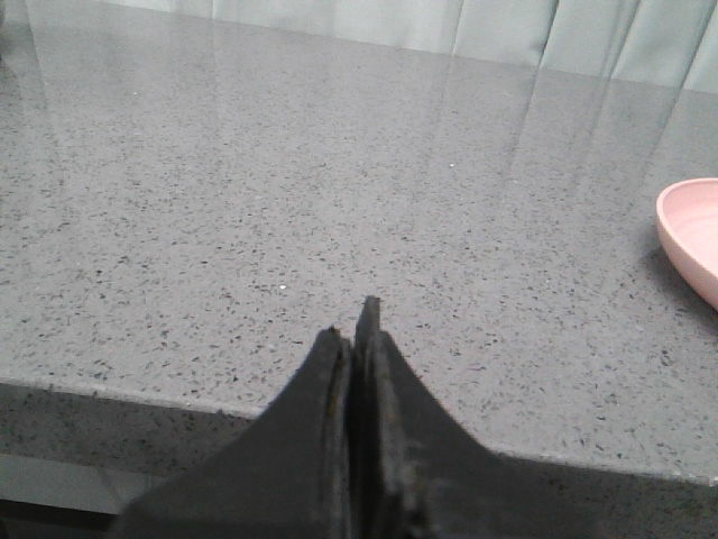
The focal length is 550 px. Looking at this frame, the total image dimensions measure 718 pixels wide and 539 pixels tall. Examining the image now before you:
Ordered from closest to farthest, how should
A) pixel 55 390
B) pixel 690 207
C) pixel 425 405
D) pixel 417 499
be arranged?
pixel 417 499
pixel 425 405
pixel 55 390
pixel 690 207

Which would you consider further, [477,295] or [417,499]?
[477,295]

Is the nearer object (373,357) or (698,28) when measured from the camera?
(373,357)

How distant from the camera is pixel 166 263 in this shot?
0.808 feet

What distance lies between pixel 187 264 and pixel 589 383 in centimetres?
17.4

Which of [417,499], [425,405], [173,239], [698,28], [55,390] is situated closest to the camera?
[417,499]

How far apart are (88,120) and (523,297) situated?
1.011 ft

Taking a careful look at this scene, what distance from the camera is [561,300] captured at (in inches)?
10.19

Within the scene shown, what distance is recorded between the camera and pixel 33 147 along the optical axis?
1.088 feet

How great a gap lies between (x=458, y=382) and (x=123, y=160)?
0.241 metres

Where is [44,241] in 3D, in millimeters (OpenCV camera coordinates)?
(-142, -1, 250)

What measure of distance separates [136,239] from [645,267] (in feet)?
0.851

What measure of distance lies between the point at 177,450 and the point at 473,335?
121mm

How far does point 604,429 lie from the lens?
19.3 centimetres

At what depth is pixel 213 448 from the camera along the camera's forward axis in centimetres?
18.7

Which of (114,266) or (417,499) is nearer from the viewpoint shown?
(417,499)

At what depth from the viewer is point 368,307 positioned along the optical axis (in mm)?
126

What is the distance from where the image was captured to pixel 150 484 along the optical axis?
19.7 cm

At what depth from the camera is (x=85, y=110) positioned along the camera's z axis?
0.394 m

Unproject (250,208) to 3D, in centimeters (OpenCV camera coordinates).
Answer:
(-5.9, -2.0, 29.9)

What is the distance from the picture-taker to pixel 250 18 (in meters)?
0.736

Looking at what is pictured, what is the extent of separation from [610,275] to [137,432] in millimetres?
230

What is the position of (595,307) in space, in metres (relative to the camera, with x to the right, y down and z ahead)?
(0.109, 0.029, 0.258)
